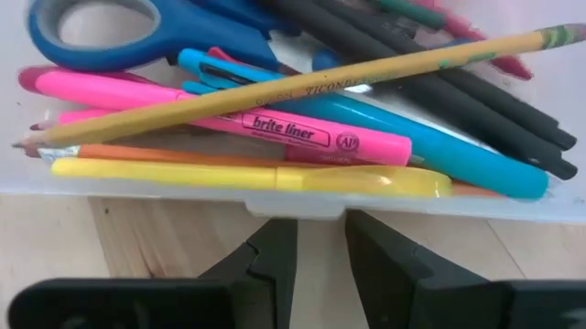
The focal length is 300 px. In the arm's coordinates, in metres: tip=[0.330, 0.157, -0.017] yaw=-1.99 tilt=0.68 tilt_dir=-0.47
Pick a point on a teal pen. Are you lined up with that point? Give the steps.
Teal pen: at (444, 153)
Going straight down, the gripper lands at: (321, 219)
Offset right in the image: about 0.042 m
Offset up in the image: about 0.020 m
Image right, in the arm's axes = (cos(yaw), sin(yaw)) = (cos(-1.99), sin(-1.99)) = (-0.407, -0.913)
Image up, in the arm's axes = (-sin(yaw), cos(yaw)) = (0.913, -0.407)
Move = offset right * image right + offset up * image up = 0.042 * (-0.407, -0.913) + 0.020 * (0.913, -0.407) = (0.001, -0.046) m
New position = tip + move = (0.330, 0.157) + (0.001, -0.046) = (0.331, 0.111) m
Length of the move = sqrt(0.001^2 + (-0.046)^2) = 0.046 m
Lined up (within 0.02 m)? 0.046 >= 0.02, so no
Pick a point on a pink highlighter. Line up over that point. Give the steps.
Pink highlighter: at (269, 128)
Going straight down, the gripper lands at: (321, 219)
Offset right in the image: about -0.020 m
Offset up in the image: about 0.027 m
Image right, in the arm's axes = (cos(yaw), sin(yaw)) = (cos(-1.99), sin(-1.99)) = (-0.407, -0.913)
Image up, in the arm's axes = (-sin(yaw), cos(yaw)) = (0.913, -0.407)
Move = offset right * image right + offset up * image up = -0.020 * (-0.407, -0.913) + 0.027 * (0.913, -0.407) = (0.033, 0.007) m
New position = tip + move = (0.330, 0.157) + (0.033, 0.007) = (0.363, 0.164) m
Length of the move = sqrt(0.033^2 + 0.007^2) = 0.034 m
Already lined up (within 0.02 m)? 0.034 >= 0.02, so no
